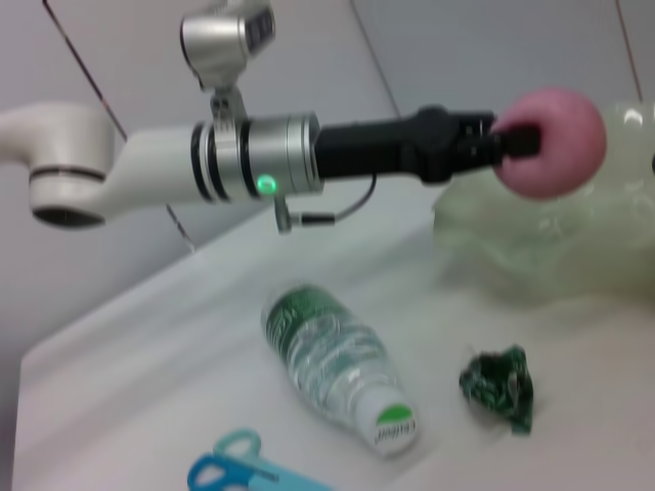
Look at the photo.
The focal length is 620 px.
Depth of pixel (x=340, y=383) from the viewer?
348 millimetres.

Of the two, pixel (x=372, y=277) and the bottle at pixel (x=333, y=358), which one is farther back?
Pixel (x=372, y=277).

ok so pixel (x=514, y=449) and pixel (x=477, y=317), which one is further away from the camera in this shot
Pixel (x=477, y=317).

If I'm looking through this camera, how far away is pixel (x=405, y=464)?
338 millimetres.

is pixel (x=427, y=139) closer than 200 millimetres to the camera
No.

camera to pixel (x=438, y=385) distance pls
384 millimetres.

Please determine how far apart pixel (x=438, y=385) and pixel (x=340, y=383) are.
72 millimetres.

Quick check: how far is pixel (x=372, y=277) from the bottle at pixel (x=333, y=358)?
191 millimetres.

